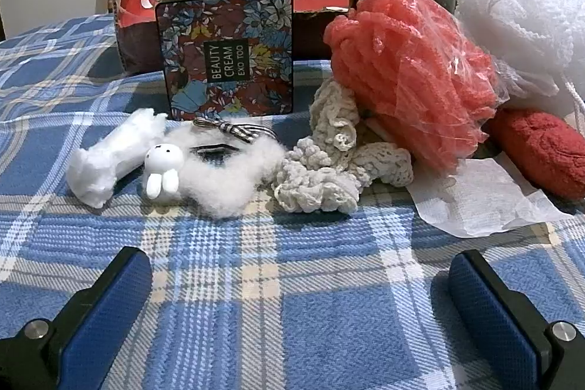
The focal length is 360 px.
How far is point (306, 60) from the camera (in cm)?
24.6
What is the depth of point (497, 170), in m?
0.141
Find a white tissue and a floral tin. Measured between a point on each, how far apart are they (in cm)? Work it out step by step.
White tissue: at (476, 194), depth ≈ 12.6 cm
Floral tin: at (230, 51), depth ≈ 17.5 cm
Offset in the image plane ≈ 12.2 cm
Depth offset = 17.5 - 12.6 = 4.9 cm
Distance = √(offset in the image plane² + depth offset²) = √(12.2² + 4.9²) = 13.1 cm
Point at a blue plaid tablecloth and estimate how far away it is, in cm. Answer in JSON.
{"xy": [290, 338], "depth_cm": 9.1}
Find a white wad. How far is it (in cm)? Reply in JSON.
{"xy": [114, 157], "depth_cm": 12.9}
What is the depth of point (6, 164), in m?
0.153
